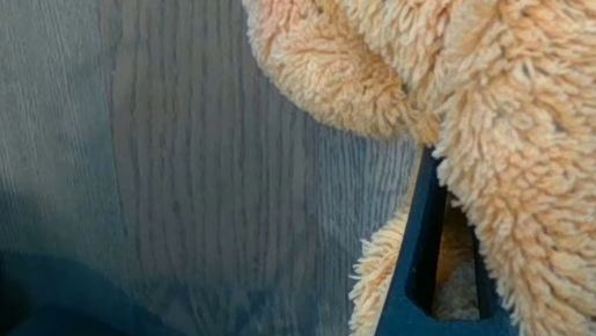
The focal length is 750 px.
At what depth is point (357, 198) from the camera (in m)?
0.467

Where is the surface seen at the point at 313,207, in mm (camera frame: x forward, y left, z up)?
(477, -10, -24)

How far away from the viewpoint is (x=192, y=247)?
509 millimetres

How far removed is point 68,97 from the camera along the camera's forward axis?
18.68 inches

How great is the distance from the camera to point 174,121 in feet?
1.531

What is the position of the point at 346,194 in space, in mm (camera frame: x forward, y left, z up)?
(468, -30, -16)

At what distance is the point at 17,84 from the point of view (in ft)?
1.563

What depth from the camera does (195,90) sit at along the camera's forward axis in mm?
454

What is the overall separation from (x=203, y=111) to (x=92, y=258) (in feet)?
0.454

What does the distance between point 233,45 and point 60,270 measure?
0.208 meters

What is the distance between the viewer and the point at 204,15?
43.1 cm

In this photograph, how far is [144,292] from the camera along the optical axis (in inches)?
21.07

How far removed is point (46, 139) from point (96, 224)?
0.063 metres

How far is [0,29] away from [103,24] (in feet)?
0.199

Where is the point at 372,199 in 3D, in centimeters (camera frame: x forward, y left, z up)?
(46.6, -4.6, -1.9)

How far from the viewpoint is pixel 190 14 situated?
432mm

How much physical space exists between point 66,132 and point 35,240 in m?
0.086
